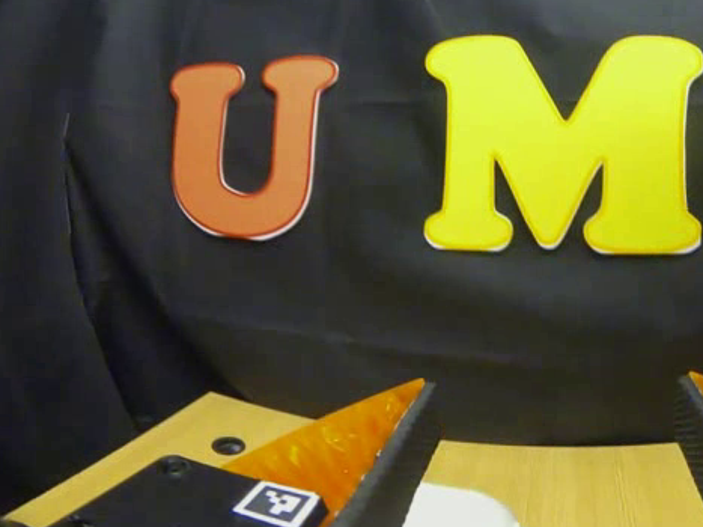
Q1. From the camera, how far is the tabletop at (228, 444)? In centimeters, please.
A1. 63.1cm

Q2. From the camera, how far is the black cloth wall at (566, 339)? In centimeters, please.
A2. 51.8cm

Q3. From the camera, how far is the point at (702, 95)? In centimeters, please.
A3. 38.3cm

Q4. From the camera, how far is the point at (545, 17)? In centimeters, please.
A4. 43.8cm

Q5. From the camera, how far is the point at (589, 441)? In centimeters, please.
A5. 55.2cm

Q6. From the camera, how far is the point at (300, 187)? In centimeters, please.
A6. 61.9cm

